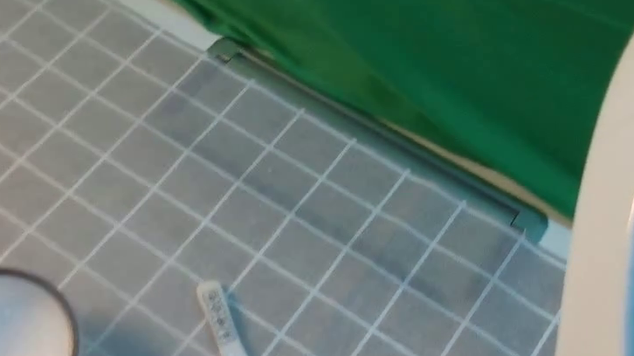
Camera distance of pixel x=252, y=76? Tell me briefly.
Depth: 0.614 meters.
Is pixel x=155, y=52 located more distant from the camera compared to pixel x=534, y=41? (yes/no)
yes
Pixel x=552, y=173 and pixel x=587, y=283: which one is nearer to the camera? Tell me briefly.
Pixel x=587, y=283 is in front.
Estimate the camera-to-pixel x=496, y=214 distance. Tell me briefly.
Maybe 0.550 meters.
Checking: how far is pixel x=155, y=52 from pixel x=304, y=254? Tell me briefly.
Looks like 0.211 meters.
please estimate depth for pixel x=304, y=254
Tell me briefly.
The camera is 0.539 meters from pixel x=304, y=254.
